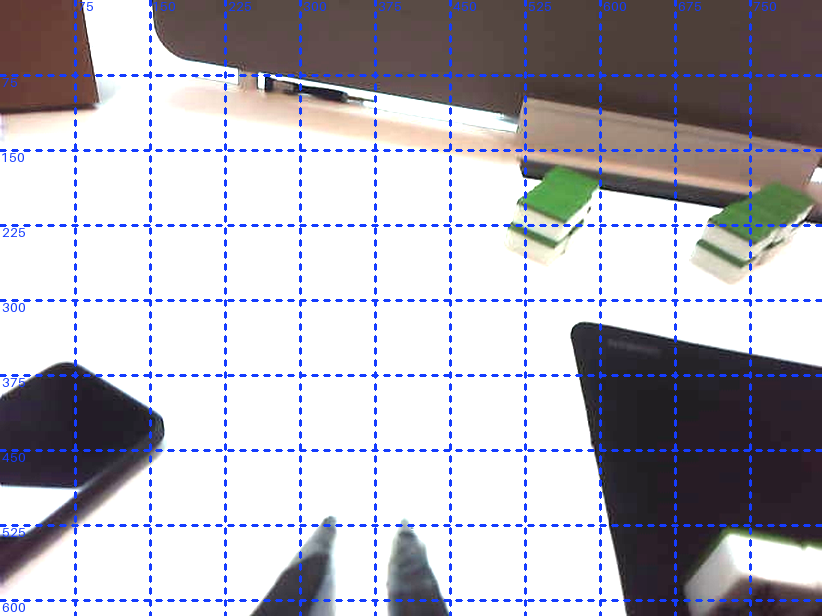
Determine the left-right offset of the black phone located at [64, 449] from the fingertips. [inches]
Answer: 5.9in to the left
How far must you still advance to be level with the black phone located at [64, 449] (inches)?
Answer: 5.1in
